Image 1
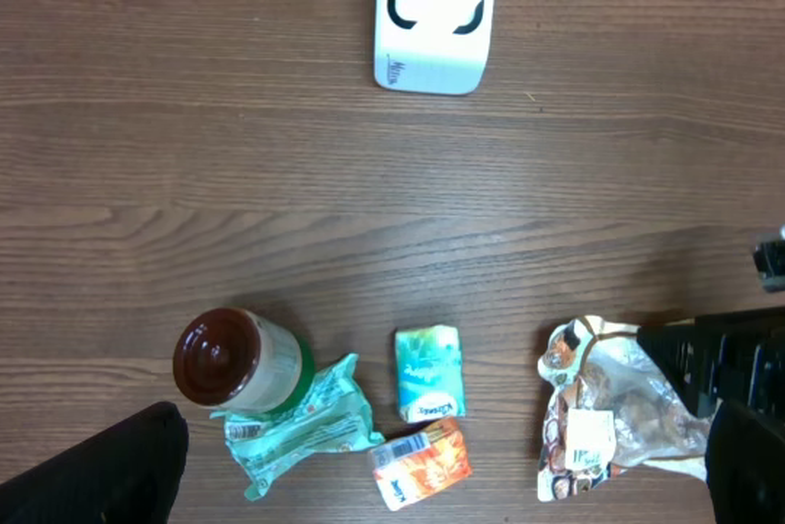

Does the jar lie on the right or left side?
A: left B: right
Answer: A
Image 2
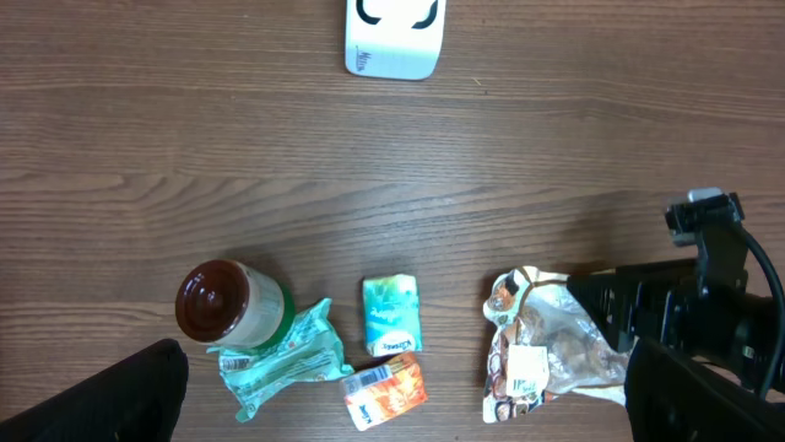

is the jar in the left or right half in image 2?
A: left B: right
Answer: A
